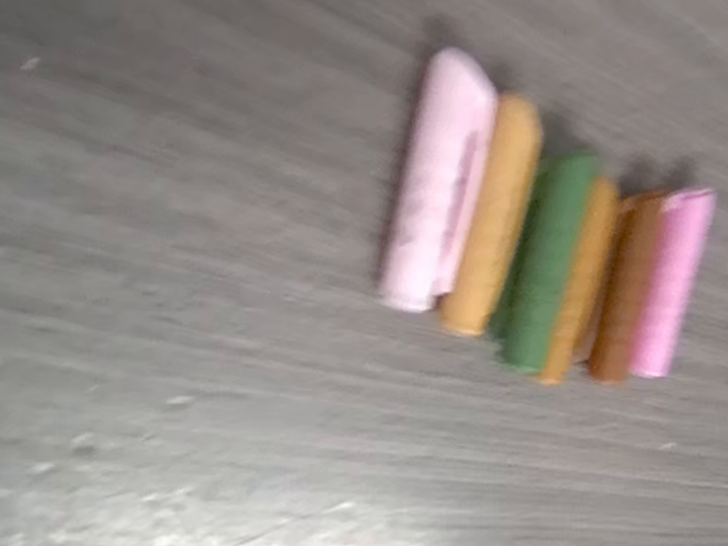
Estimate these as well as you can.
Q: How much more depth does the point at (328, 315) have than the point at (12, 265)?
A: ~2.4 cm
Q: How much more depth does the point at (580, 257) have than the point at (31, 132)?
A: ~3.5 cm
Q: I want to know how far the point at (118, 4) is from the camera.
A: ~14.9 cm
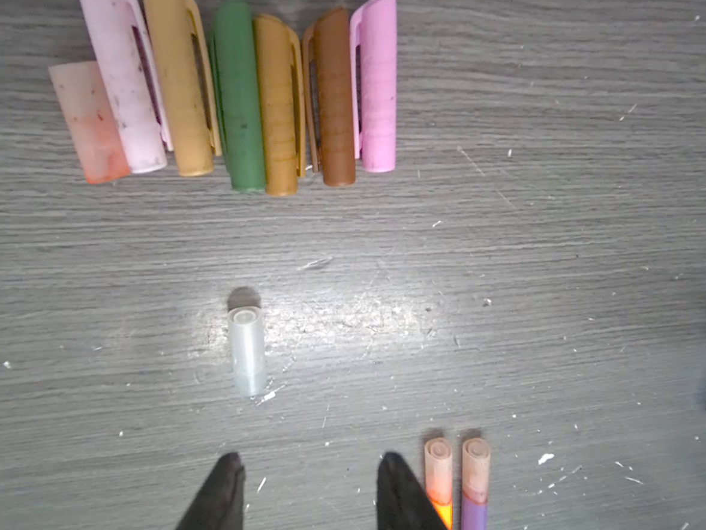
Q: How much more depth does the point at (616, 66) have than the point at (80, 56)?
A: ~6.2 cm
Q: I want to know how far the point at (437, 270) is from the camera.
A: ~20.2 cm
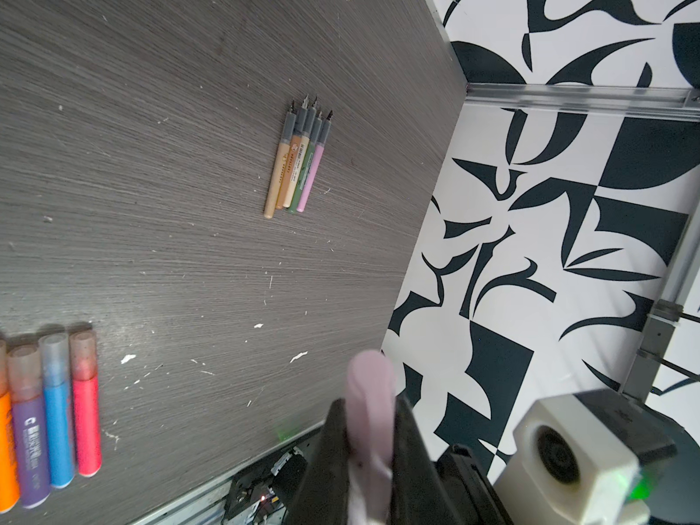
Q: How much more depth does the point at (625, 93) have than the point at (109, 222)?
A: ~25.9 cm
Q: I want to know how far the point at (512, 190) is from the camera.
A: ~62.4 cm
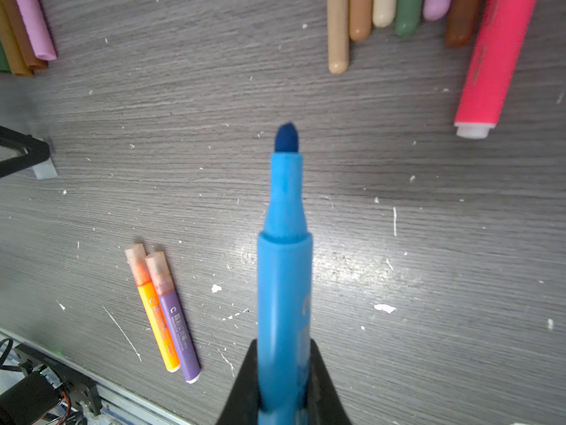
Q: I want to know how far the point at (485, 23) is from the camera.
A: ~9.8 cm
